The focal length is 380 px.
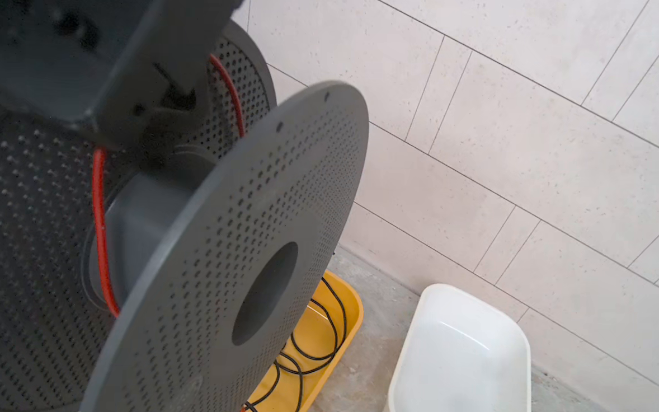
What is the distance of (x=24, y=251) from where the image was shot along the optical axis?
13.7 centimetres

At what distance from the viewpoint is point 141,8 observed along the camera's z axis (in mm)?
90

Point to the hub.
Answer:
(142, 225)

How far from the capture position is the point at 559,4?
15.52 inches

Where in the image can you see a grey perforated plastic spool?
(224, 273)

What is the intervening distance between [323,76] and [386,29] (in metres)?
0.111

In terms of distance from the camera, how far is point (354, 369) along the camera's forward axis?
1.483 ft

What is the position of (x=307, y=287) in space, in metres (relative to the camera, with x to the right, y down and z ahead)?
(-0.012, 0.048, 0.229)

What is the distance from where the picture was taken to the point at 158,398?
4.64 inches

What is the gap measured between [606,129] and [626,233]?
12.7 centimetres

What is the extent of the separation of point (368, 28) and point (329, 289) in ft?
1.035

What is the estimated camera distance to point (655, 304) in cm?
42.9

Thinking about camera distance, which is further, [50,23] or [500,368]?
[500,368]

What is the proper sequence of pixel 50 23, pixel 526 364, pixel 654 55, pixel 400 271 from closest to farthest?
pixel 50 23, pixel 654 55, pixel 526 364, pixel 400 271

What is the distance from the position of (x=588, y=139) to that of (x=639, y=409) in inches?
15.86

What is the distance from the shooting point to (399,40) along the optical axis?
0.495 metres

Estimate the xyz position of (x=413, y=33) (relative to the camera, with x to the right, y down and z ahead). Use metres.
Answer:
(0.107, -0.193, 0.485)

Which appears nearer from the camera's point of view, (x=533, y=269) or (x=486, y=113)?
(x=486, y=113)

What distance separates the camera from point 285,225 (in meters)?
0.153
